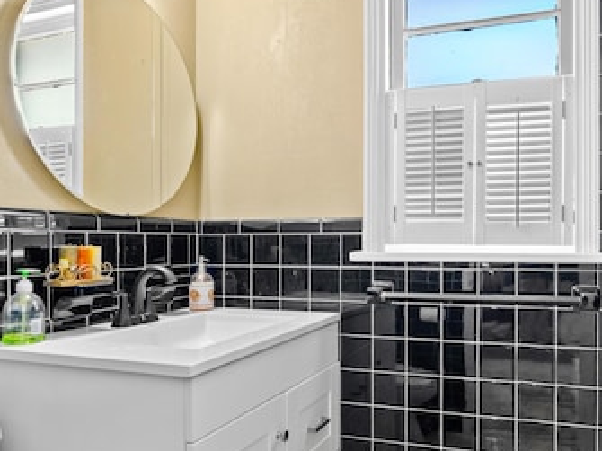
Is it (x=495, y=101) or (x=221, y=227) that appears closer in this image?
(x=495, y=101)

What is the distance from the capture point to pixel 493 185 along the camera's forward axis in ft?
5.65

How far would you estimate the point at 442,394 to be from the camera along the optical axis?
67.8 inches

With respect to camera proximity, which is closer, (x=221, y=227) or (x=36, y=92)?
(x=36, y=92)

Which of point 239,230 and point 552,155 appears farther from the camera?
point 239,230

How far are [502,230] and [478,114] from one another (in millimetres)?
389

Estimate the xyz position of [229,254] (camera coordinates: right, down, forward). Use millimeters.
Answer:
(-256, 109, 2077)

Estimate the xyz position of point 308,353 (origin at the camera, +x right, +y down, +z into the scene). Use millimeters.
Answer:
(27, 384, 1645)

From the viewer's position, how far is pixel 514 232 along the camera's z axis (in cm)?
169

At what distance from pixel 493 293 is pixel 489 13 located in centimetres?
94

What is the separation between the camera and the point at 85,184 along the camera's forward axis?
1.65 metres

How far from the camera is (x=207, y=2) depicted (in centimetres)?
216

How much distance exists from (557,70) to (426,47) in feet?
1.49

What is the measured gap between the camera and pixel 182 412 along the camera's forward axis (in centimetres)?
113

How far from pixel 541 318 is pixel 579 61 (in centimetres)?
79

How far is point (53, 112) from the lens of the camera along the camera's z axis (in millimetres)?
1576

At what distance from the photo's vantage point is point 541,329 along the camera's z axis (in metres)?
1.60

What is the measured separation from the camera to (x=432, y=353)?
1742mm

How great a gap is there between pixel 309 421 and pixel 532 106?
3.92ft

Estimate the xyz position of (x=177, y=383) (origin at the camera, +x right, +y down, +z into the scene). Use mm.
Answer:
(-245, 321, 1139)

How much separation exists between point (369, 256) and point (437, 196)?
0.30 m
